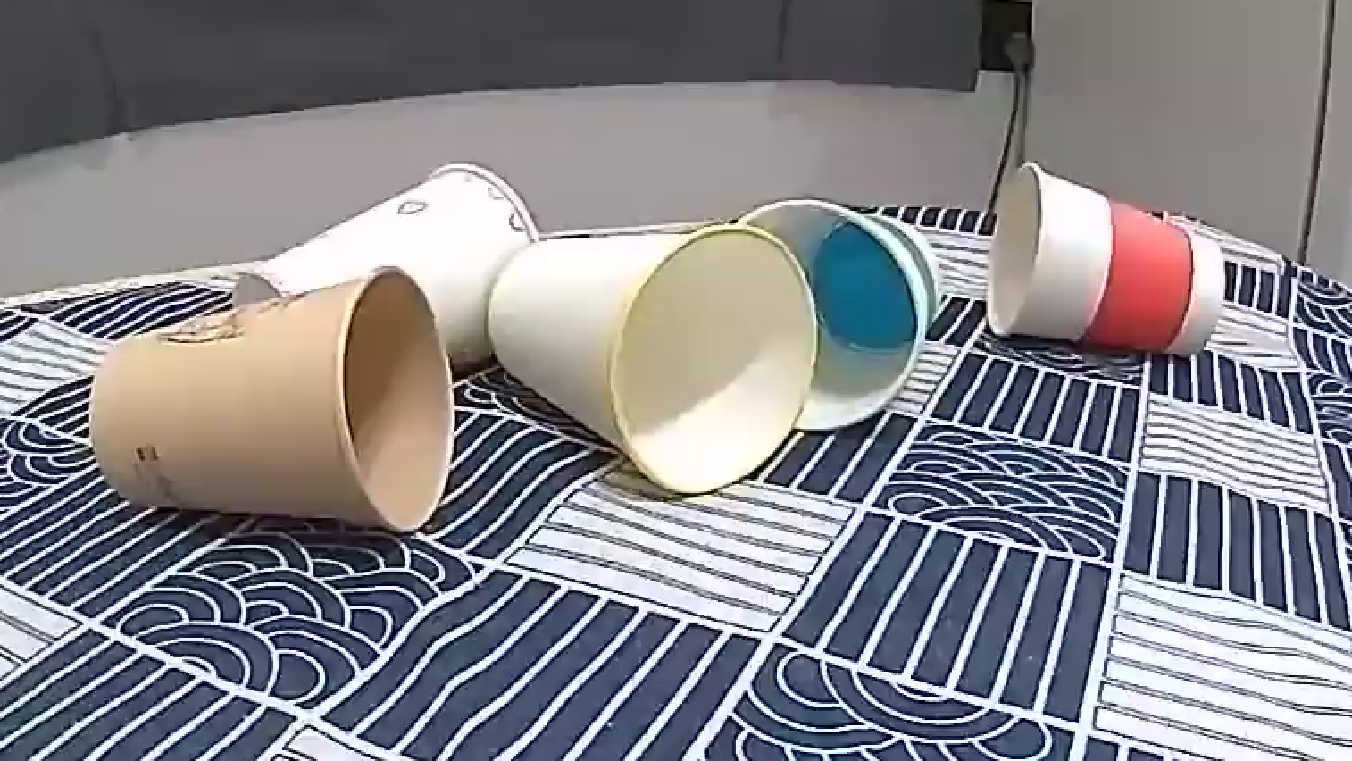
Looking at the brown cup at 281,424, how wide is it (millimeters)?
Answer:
About 56 millimeters, judging by the image.
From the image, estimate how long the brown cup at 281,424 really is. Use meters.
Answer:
around 0.103 meters
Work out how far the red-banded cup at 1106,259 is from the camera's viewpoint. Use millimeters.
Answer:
379 millimeters, roughly.
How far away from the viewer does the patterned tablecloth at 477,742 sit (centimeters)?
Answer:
That's 22.2 centimeters.
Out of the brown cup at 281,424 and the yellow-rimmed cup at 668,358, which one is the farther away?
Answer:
The more distant is the yellow-rimmed cup.
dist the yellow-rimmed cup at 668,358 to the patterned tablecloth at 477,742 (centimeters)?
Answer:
Around 13.9 centimeters, point to point.
